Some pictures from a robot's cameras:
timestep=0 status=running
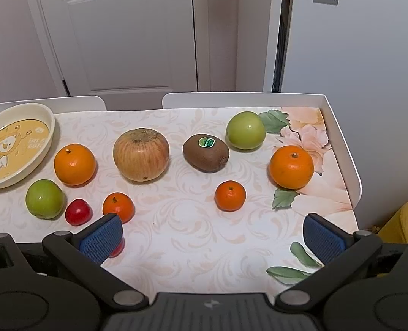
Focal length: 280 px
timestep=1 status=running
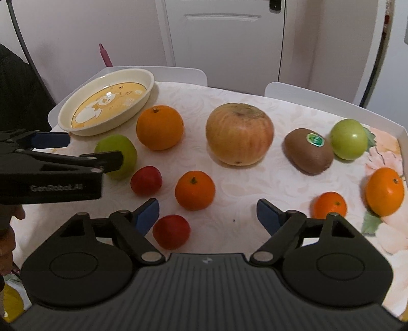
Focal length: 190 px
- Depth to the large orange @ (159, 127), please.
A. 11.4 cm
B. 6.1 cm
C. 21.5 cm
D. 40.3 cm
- C.
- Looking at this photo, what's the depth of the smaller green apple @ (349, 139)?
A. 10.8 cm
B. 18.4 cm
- B.
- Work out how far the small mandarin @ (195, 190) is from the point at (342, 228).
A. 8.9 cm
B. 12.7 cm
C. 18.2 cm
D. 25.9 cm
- B.
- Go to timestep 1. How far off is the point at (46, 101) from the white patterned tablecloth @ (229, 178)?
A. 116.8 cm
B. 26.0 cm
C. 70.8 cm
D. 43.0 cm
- C.
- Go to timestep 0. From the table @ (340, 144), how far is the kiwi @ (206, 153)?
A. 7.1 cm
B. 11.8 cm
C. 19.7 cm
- C.
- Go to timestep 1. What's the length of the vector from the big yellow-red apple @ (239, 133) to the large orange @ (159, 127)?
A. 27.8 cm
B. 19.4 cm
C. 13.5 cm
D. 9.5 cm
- D.
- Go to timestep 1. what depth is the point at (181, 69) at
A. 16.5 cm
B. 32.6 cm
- B.
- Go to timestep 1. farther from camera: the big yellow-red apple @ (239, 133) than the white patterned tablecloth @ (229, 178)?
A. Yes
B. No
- B.
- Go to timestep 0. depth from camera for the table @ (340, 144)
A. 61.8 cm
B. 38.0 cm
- B.
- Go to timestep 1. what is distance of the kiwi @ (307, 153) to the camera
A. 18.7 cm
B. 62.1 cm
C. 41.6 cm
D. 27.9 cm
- A.
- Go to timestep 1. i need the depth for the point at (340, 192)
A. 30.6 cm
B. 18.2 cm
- B.
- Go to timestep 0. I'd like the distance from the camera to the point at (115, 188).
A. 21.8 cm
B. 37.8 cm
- B.
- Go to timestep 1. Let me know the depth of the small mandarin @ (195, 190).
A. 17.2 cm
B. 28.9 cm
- A.
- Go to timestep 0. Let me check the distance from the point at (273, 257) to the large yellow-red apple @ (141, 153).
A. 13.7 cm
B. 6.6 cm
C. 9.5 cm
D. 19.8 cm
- D.
